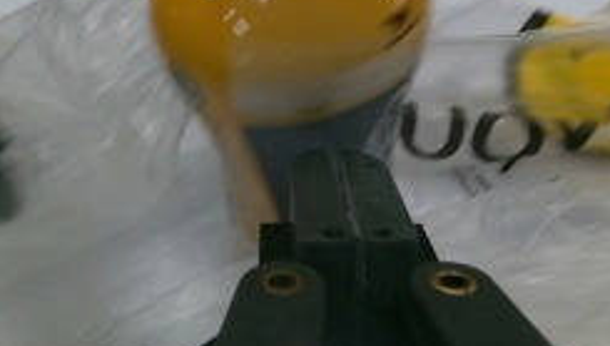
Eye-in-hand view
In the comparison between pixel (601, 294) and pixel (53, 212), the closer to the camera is pixel (601, 294).
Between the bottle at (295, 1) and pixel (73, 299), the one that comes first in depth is the bottle at (295, 1).
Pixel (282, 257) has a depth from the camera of 87 mm.
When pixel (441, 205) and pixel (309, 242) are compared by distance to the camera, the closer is pixel (309, 242).
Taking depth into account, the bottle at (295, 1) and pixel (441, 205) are 138 mm apart.
